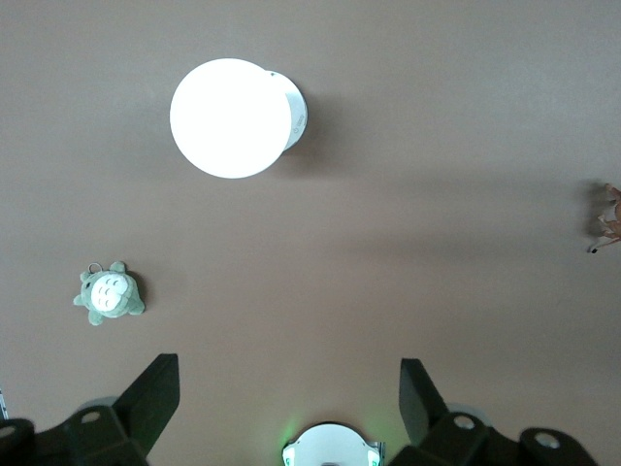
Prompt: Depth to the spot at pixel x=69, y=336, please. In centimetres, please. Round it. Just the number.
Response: 70

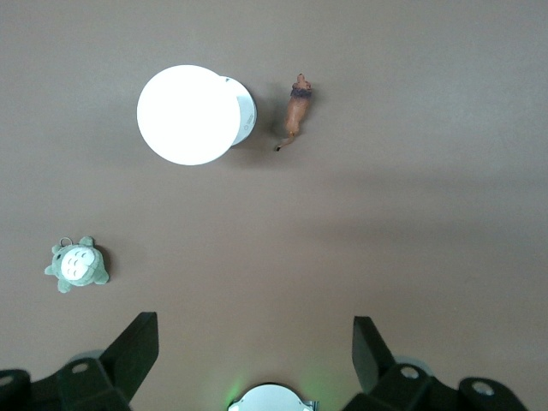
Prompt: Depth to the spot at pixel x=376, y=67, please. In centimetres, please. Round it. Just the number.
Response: 57

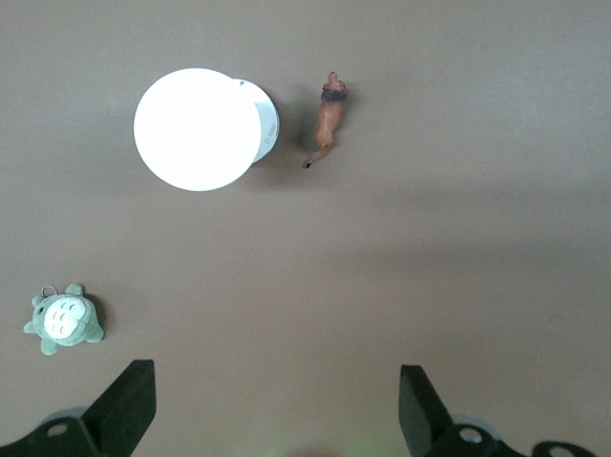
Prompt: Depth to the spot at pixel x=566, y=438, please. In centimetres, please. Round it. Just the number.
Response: 70

